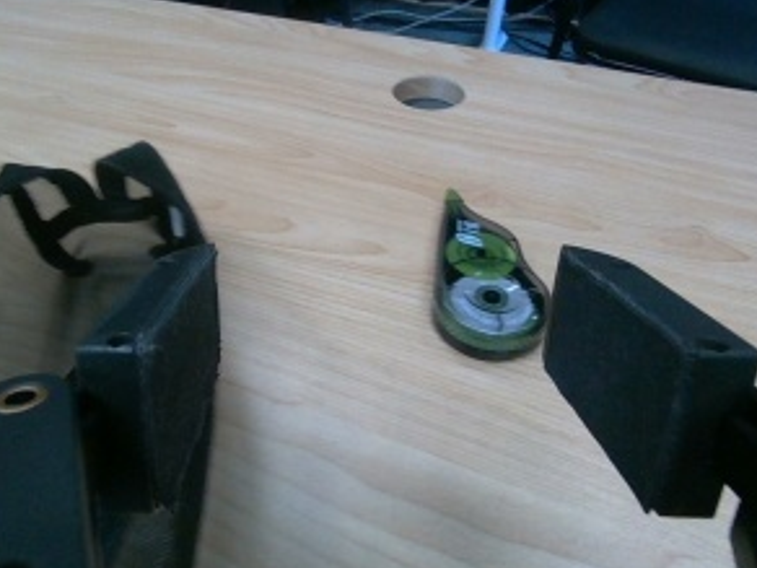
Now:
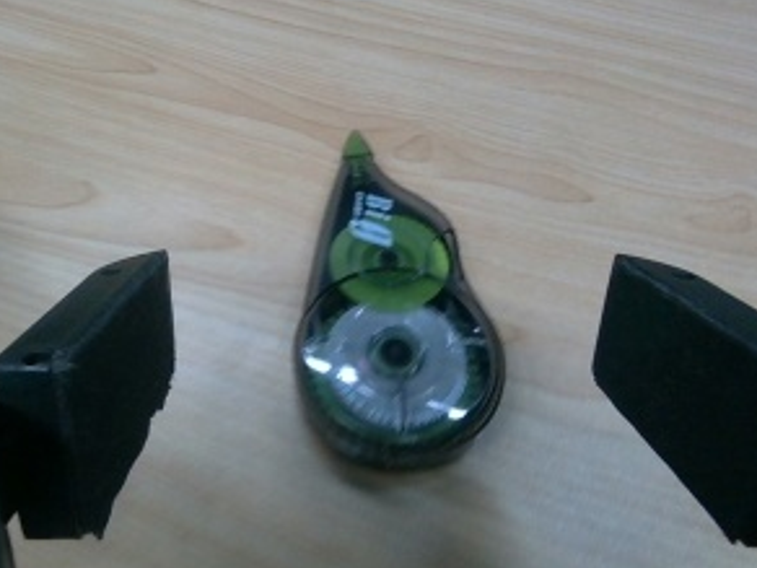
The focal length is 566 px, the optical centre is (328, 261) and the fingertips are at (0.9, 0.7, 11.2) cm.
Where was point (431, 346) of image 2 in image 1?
[510, 293]
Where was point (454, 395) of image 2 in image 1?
[526, 316]
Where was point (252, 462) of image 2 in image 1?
[412, 356]
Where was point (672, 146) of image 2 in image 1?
[651, 199]
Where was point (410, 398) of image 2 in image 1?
[502, 317]
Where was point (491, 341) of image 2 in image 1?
[543, 291]
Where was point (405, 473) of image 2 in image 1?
[497, 362]
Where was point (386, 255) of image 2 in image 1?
[479, 251]
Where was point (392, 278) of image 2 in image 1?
[484, 262]
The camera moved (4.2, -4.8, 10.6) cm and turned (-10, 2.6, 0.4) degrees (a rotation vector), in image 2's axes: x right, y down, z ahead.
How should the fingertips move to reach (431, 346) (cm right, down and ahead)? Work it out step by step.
Match in image 1: (510, 293)
Lens distortion: small
Corrected for the turn = (510, 293) rotated by (10, -2.6, -0.4) degrees = (483, 193)
Parallax in y = 193 - 346 = -153 px
Pixels from centre = 193 - 261 = -68 px
Depth = (focal length * move down - pixels from centre * move ahead) / parallax = (566 * (-4.8) - (-68) * 10.6) / (-153) = (-2716.8 - (-720.8)) / (-153) = -1996 / (-153) = 13.0 cm
Right of the camera = (x - centre x) * depth / focal length = (431 - 328) * 13.0 / 566 = 2.4 cm
Down from the camera = (y - centre y) * depth / focal length = (346 - 261) * 13.0 / 566 = 2.0 cm
From the fingertips = (right, down, depth) - fingertips = (2.4, 2.0, 13.0) - (0.9, 0.7, 11.2) = (1.5, 1.3, 1.8) cm
Between the fingers? no
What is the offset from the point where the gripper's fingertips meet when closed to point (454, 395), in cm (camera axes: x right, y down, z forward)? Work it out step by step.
Match in image 1: (526, 316)
Lens distortion: small
Corrected for the turn = (526, 316) rotated by (10, -2.6, -0.4) degrees = (497, 216)
Parallax in y = 216 - 395 = -179 px
Pixels from centre = 216 - 261 = -45 px
Depth = (focal length * move down - pixels from centre * move ahead) / parallax = (566 * (-4.8) - (-45) * 10.6) / (-179) = (-2716.8 - (-477)) / (-179) = -2239.8 / (-179) = 12.5 cm
Right of the camera = (x - centre x) * depth / focal length = (454 - 328) * 12.5 / 566 = 2.8 cm
Down from the camera = (y - centre y) * depth / focal length = (395 - 261) * 12.5 / 566 = 3.0 cm
From the fingertips = (right, down, depth) - fingertips = (2.8, 3.0, 12.5) - (0.9, 0.7, 11.2) = (1.9, 2.3, 1.3) cm
Between the fingers? no
